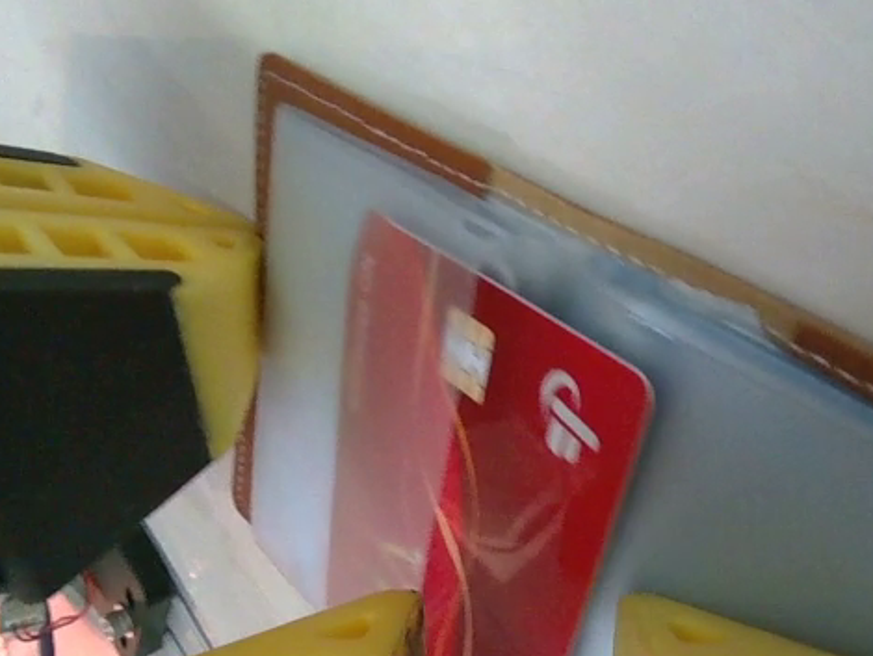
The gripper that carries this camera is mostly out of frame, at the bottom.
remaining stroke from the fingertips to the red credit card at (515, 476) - 0.7 inches
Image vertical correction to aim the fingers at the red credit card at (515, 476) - up
